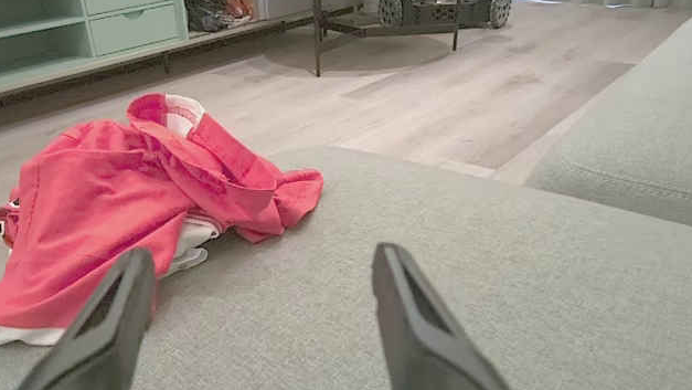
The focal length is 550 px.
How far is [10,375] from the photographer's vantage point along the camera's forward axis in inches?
12.07

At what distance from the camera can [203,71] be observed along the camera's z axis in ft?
7.802

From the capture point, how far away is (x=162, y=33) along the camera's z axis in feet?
7.055

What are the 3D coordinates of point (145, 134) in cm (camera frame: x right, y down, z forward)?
(-14.9, -4.5, 39.1)

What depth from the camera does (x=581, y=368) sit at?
0.967 feet

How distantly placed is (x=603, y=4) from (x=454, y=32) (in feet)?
4.017

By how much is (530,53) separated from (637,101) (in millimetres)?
1747

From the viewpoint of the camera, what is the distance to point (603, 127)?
69.8 cm

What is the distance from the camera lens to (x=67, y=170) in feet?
1.180

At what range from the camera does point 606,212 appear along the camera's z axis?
17.91 inches

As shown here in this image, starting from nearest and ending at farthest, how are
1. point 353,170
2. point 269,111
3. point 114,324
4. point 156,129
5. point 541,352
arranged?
point 114,324
point 541,352
point 156,129
point 353,170
point 269,111

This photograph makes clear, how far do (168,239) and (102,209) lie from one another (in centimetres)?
5.8

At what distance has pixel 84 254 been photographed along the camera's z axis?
33.4 centimetres

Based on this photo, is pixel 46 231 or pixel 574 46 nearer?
pixel 46 231

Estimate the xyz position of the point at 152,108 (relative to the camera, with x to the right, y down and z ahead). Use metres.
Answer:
(-0.154, -0.068, 0.420)

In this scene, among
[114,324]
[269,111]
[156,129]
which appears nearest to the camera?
[114,324]

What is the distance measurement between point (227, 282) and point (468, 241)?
0.556ft

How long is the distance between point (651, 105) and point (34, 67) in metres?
1.929

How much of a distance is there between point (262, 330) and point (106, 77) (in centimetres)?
235.9

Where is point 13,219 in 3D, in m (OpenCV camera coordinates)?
(-0.251, 0.020, 0.384)

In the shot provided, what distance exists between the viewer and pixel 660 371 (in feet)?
0.962

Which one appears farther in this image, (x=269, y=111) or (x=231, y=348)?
(x=269, y=111)

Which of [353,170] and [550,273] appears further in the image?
[353,170]
